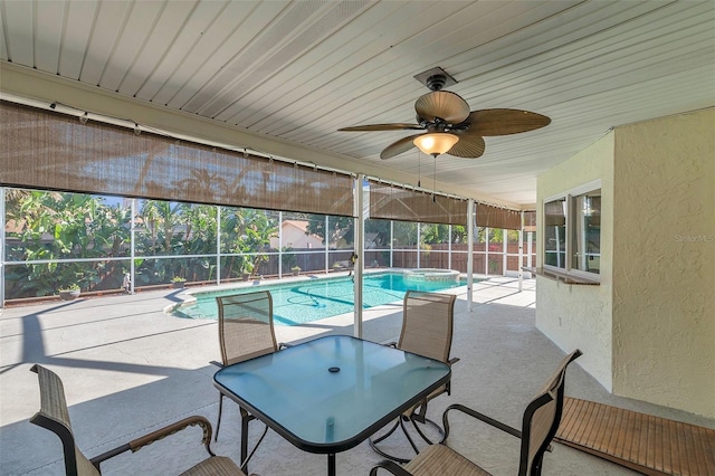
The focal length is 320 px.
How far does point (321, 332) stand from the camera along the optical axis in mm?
5070

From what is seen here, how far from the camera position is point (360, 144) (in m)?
3.54

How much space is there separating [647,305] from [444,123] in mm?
2717

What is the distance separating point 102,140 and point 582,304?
16.1 feet

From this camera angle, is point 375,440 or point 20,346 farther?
point 20,346

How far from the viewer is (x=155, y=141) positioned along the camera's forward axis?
8.41 ft

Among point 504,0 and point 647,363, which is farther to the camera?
point 647,363

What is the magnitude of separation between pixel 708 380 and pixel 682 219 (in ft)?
4.47

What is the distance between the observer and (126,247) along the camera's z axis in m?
9.28

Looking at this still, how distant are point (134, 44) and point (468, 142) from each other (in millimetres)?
2044

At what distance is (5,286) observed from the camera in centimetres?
708

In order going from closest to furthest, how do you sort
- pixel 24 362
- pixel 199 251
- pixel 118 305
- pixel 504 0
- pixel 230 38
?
pixel 504 0, pixel 230 38, pixel 24 362, pixel 118 305, pixel 199 251

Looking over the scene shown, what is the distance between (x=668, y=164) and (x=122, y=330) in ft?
23.5

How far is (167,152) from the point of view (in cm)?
262

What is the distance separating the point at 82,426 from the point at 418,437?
261 centimetres

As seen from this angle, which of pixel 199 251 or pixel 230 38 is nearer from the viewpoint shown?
pixel 230 38

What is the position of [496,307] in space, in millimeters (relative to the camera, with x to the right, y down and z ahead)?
(2991, 1502, 6871)

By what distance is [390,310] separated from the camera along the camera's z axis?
6.71 m

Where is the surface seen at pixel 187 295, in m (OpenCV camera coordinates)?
(-4.54, 1.53, 8.51)

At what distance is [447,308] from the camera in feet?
8.43

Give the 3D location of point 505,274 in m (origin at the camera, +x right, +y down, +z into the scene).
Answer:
(5.85, 1.43, 12.62)

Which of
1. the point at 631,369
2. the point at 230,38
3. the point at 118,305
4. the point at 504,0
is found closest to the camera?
the point at 504,0

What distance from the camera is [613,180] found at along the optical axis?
308 cm
